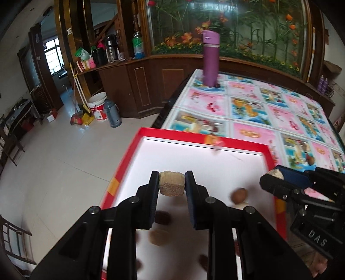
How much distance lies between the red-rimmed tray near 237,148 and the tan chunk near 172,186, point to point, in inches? about 7 in
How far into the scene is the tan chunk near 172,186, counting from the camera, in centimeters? about 10 cm
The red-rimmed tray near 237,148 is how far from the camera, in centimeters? about 23 cm
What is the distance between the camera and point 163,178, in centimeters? about 11 cm
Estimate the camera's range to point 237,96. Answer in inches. about 16 in
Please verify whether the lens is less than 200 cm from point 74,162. yes
